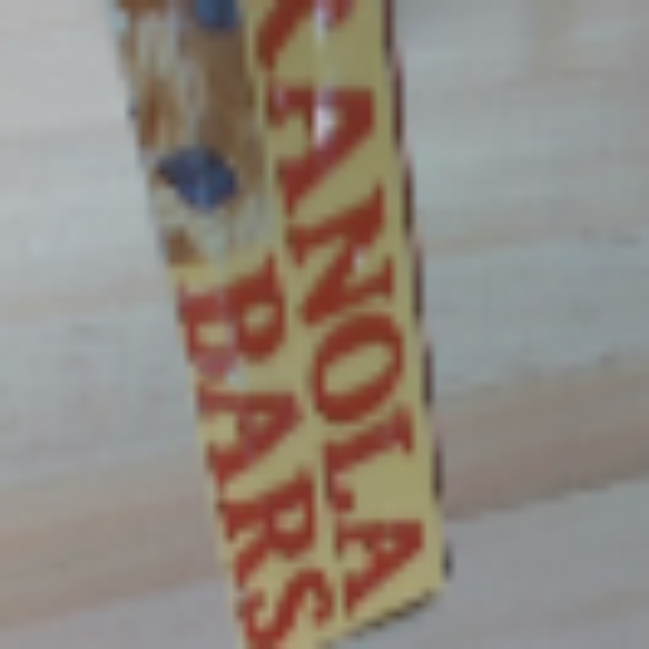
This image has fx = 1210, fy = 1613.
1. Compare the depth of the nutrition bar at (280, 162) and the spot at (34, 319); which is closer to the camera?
The nutrition bar at (280, 162)
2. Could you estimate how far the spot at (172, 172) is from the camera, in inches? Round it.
6 in
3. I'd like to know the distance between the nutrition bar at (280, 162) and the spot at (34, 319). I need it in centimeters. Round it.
16 cm
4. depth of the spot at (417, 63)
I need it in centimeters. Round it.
30 cm
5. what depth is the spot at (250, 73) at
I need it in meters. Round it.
0.15 m
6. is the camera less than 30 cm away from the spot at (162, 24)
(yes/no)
Yes
